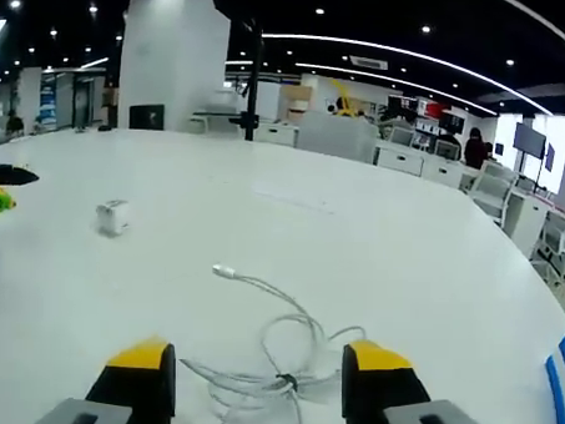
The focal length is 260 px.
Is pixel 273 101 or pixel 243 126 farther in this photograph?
pixel 273 101

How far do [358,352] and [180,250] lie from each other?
0.240 metres

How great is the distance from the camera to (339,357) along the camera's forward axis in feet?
0.583

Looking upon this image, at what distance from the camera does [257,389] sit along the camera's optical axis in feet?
0.471

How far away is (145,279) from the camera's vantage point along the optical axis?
0.222 metres

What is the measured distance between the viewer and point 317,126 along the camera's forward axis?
4.808 ft

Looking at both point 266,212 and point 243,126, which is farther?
point 243,126

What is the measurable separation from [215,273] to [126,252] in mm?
108

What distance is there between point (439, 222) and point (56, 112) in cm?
735.6

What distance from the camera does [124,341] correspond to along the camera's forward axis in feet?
0.502

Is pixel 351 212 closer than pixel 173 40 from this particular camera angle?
Yes

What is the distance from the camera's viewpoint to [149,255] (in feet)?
0.854

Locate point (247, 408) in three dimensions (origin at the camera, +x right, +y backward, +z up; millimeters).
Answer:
(-19, -129, -122)

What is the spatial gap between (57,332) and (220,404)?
0.140 metres

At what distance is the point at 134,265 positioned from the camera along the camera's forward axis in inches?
9.44

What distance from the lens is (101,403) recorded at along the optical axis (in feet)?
0.161

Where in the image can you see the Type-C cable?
[272, 380]

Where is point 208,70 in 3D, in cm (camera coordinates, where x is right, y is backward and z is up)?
(-91.7, -296.4, 184.8)
